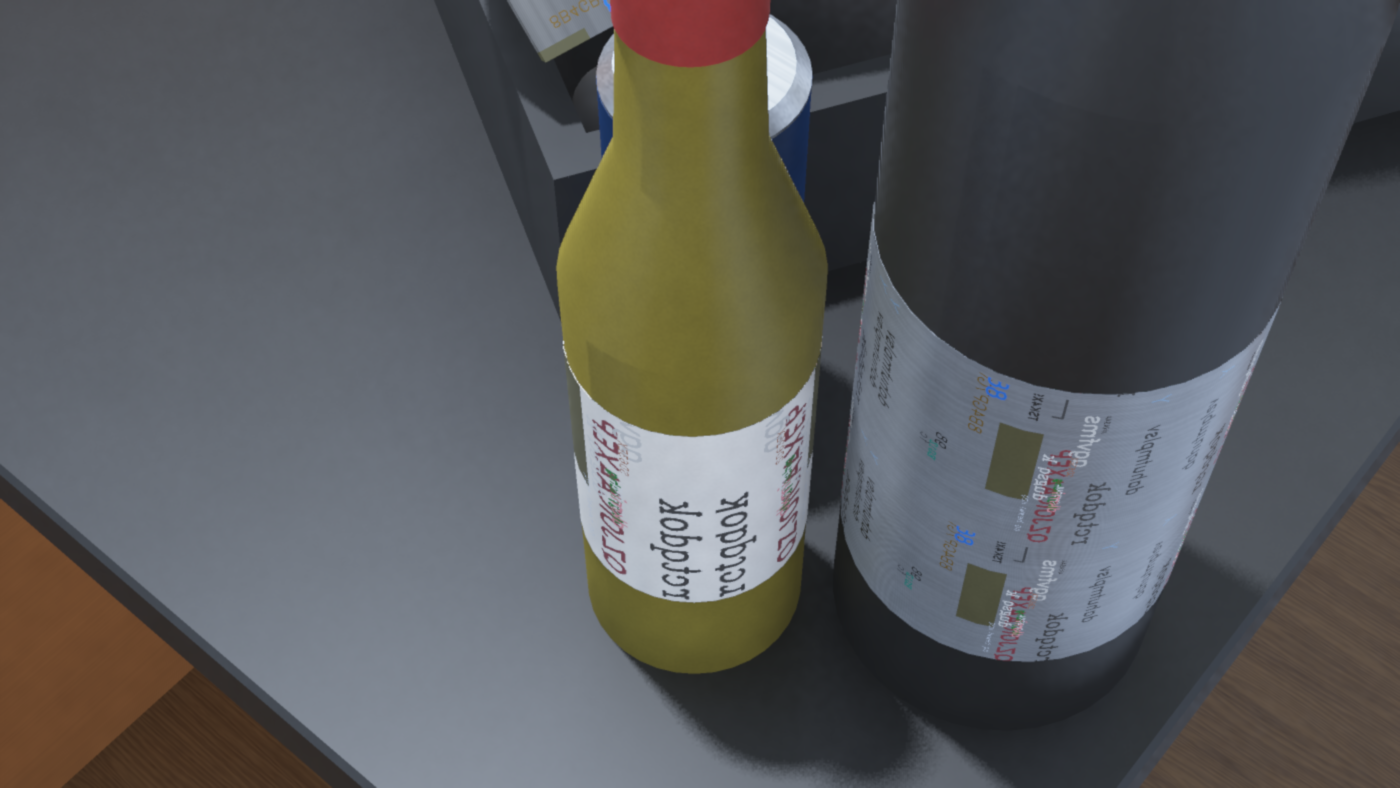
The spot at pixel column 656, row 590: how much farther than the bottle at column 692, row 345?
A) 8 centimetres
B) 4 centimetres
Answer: A
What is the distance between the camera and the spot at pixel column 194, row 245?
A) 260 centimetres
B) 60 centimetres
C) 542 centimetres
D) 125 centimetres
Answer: B
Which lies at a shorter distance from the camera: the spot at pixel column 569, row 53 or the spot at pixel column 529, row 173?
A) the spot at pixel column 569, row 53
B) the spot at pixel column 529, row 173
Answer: B
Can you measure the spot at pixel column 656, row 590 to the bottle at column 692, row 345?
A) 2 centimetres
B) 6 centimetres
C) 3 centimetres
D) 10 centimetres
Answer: D
